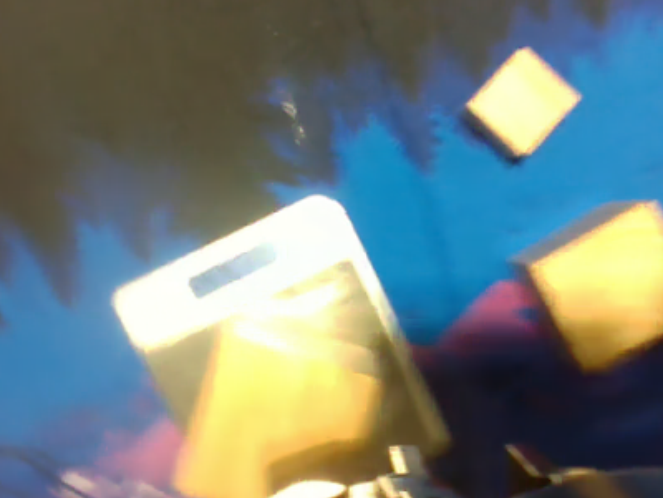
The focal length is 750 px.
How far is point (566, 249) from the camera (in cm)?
28.5
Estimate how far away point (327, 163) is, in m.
0.33
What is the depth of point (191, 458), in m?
0.28
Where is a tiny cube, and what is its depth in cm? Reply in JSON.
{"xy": [522, 100], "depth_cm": 29.6}
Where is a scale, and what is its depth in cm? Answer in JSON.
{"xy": [231, 273], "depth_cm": 32.6}
